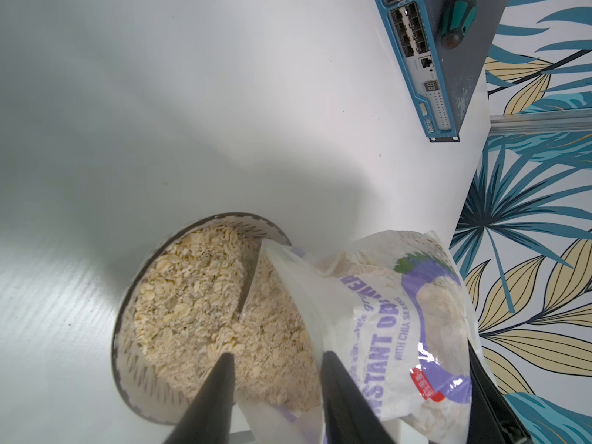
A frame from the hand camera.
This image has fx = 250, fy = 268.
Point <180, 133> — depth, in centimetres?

Around 15.4cm.

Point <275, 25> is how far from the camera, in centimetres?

Roughly 18.8cm from the viewpoint.

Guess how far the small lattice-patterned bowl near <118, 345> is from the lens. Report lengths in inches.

Around 4.1in.

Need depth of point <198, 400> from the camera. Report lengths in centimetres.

It's roughly 6.8cm from the lens.

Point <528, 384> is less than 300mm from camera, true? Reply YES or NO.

NO.

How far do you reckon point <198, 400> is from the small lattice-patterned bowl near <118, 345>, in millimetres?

Looks like 64mm.

